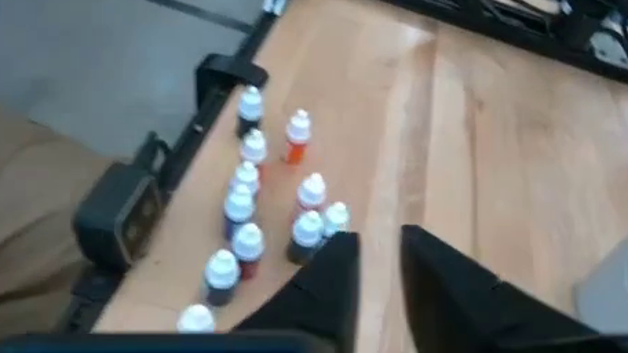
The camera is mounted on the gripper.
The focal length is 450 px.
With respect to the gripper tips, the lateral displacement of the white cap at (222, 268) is 75 mm left.
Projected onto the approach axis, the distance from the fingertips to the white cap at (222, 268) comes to 117 mm.
